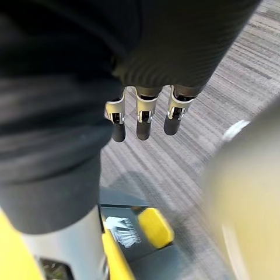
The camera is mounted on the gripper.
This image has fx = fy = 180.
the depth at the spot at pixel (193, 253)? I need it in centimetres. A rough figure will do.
53 cm
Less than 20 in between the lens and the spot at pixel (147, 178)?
no
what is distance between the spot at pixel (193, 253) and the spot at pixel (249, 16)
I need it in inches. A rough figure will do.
24 in
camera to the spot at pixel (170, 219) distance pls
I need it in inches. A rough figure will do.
23 in
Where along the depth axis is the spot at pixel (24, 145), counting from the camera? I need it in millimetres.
45 mm
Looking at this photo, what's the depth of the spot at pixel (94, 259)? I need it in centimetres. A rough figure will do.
7 cm
